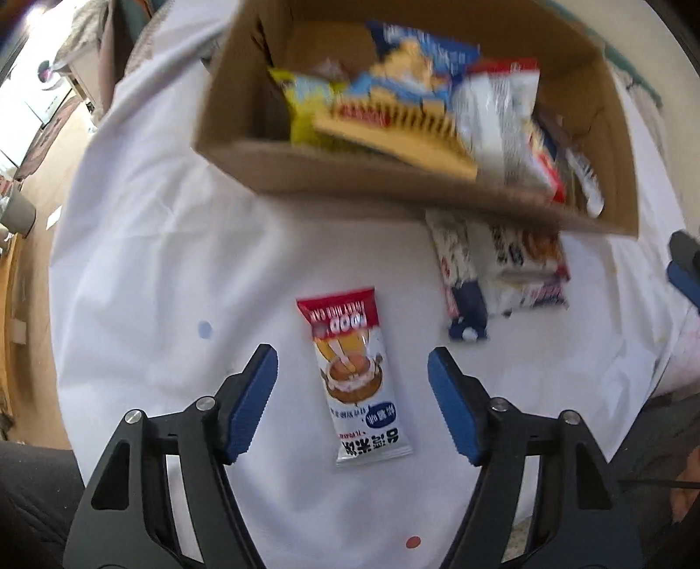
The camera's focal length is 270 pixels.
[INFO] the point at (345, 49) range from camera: 16.5 cm.
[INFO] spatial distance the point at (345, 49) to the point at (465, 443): 26.5 cm.
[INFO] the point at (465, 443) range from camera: 6.4 cm.
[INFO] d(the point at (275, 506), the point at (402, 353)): 12.1 cm.
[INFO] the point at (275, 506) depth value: 11.0 cm.
